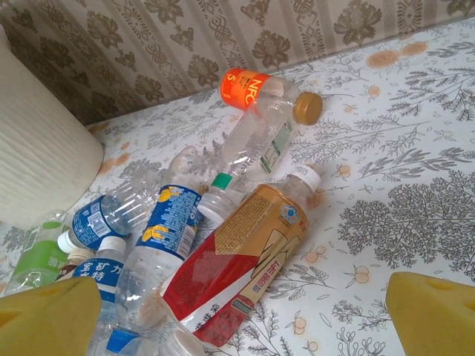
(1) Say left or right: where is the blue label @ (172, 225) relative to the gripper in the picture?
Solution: Left.
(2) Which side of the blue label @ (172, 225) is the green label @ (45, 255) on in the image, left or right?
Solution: Left.
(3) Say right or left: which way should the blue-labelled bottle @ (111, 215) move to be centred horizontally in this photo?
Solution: Right.
